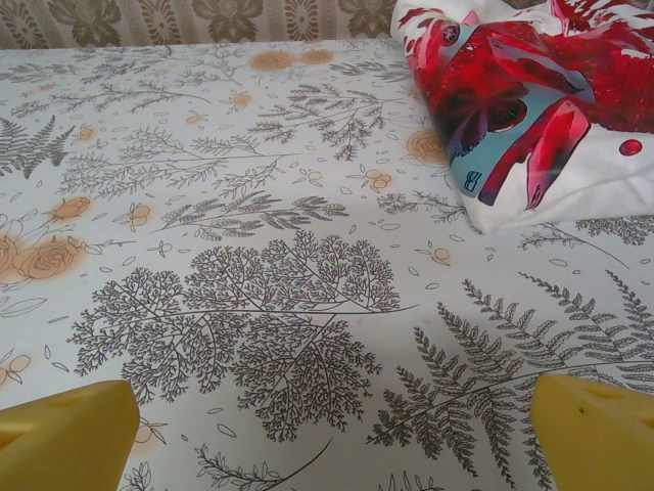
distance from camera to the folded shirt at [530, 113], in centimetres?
21.8

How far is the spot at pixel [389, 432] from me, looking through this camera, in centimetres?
15.4

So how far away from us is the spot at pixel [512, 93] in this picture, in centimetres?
23.3

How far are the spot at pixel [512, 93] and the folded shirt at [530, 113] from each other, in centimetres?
2.2

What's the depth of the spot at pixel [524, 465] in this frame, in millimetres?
144

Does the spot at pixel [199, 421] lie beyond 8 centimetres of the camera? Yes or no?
Yes

